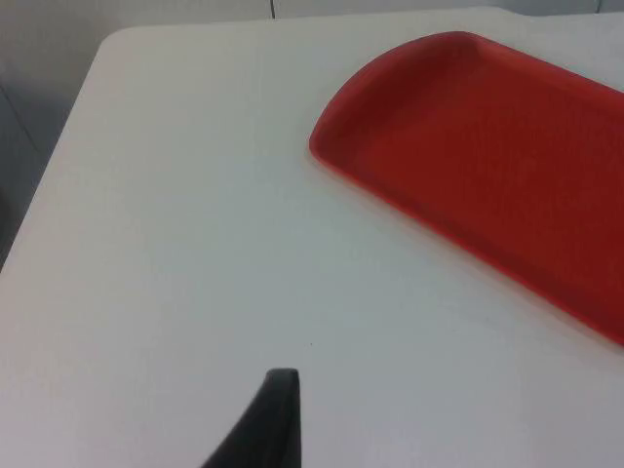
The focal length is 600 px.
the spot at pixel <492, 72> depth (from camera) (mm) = 634
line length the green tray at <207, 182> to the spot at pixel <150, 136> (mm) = Green tray not found
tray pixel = <487, 166>
